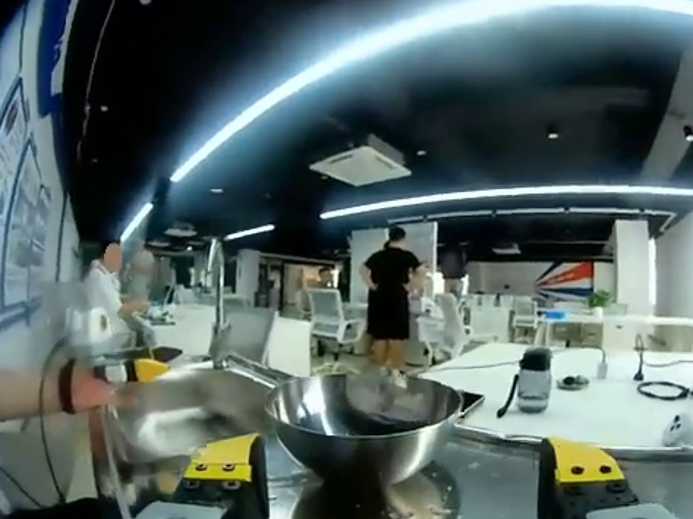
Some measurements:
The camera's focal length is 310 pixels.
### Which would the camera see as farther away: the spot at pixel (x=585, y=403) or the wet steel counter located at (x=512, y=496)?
spot at pixel (x=585, y=403)

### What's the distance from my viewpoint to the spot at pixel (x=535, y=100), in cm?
206.5

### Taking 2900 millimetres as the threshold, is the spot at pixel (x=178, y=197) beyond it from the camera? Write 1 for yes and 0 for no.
1

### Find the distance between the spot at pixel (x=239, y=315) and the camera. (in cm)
126.4

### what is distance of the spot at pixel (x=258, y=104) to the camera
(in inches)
98.5

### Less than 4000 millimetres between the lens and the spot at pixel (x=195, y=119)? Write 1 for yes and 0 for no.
1

